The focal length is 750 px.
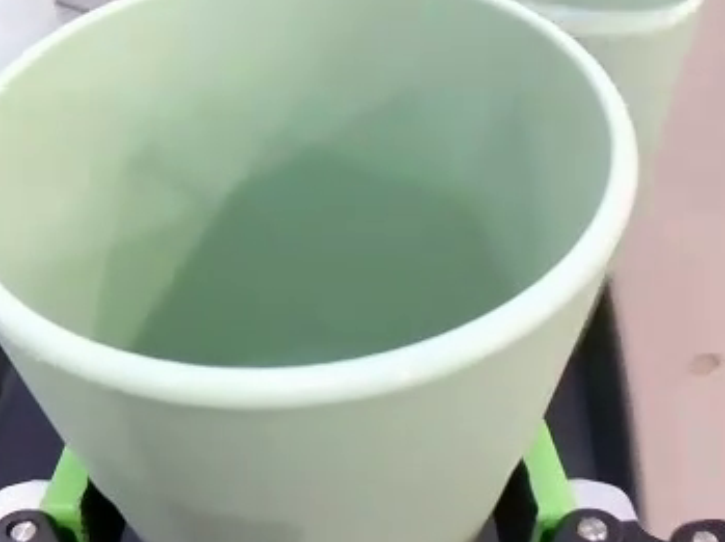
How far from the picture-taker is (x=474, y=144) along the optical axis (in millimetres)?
111

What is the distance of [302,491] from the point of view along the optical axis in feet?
0.23

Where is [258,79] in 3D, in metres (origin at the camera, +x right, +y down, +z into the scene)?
(-0.016, -0.030, 0.114)

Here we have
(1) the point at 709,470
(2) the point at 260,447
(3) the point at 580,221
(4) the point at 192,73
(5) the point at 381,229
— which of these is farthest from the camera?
(1) the point at 709,470

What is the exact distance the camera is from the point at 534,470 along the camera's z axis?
0.11 metres

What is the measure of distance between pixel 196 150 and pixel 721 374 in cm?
26.6

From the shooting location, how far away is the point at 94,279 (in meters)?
0.11

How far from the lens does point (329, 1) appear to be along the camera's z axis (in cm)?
10.6

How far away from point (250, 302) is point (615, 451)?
179mm

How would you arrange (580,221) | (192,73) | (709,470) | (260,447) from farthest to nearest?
(709,470) → (192,73) → (580,221) → (260,447)

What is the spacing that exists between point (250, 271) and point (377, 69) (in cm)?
4.5

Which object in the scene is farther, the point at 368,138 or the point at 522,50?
the point at 368,138

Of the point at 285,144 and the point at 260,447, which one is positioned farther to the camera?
the point at 285,144

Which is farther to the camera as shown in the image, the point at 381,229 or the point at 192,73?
the point at 381,229

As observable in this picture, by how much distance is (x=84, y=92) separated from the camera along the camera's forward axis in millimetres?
97

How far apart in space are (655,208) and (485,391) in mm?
341

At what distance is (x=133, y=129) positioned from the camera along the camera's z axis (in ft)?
0.35

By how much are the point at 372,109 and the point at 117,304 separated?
0.05m

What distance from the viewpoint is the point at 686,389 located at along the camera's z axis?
0.971ft

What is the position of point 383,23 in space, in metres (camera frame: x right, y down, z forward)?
(0.003, -0.036, 0.107)

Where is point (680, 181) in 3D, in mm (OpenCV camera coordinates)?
(175, -46, 388)

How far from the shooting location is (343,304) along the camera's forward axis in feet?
0.47
